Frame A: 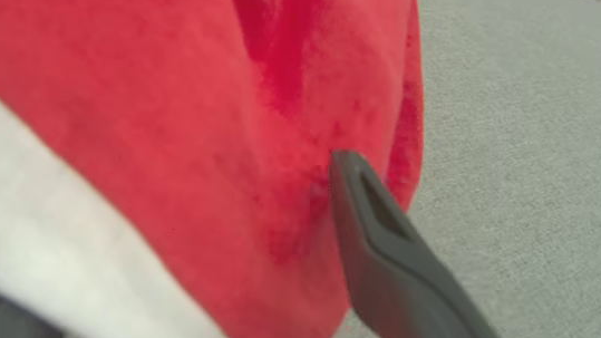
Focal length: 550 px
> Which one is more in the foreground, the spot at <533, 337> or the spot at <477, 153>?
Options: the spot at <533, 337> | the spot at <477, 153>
the spot at <533, 337>
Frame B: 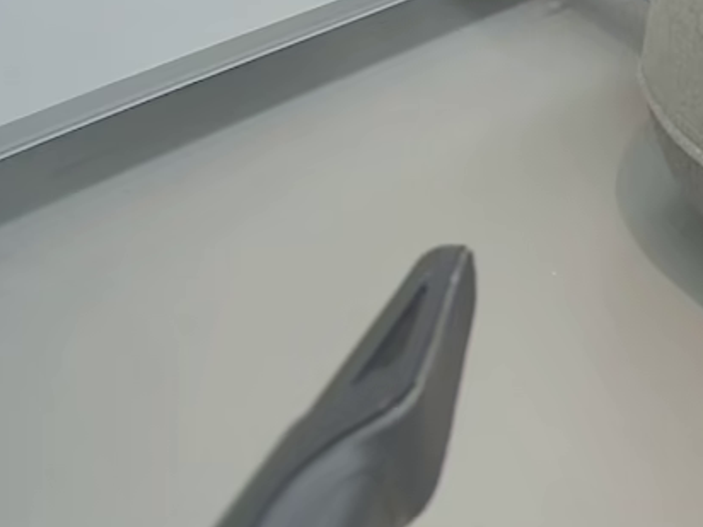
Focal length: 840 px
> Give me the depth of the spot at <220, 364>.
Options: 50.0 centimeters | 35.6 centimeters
50.0 centimeters
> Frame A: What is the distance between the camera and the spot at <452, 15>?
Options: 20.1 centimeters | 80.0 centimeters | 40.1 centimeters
40.1 centimeters
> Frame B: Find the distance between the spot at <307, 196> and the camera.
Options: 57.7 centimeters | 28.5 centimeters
57.7 centimeters
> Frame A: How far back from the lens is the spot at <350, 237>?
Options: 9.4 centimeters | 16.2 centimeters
9.4 centimeters
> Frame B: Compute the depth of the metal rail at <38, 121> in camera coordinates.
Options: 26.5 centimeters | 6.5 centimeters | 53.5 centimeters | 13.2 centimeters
53.5 centimeters
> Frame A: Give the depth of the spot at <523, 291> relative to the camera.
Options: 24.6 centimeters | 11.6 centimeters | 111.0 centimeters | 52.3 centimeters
24.6 centimeters
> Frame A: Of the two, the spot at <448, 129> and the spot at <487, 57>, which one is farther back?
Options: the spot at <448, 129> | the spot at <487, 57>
the spot at <487, 57>
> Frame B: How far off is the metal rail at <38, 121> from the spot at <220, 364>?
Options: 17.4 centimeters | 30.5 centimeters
17.4 centimeters
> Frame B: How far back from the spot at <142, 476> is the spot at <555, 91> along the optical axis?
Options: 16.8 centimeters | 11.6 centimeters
16.8 centimeters
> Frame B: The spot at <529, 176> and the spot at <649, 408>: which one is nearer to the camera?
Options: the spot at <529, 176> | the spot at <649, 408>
the spot at <649, 408>
